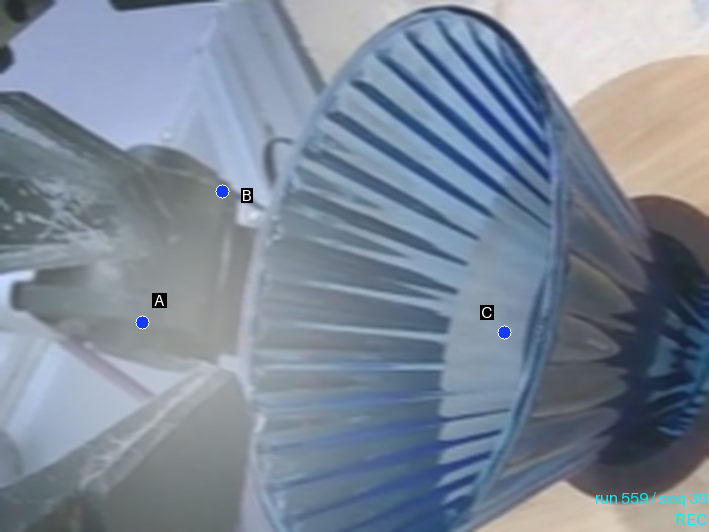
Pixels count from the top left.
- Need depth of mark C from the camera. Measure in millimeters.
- 231 mm
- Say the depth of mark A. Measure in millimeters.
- 482 mm
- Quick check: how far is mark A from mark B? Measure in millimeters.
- 68 mm
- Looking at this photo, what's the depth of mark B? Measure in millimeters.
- 507 mm
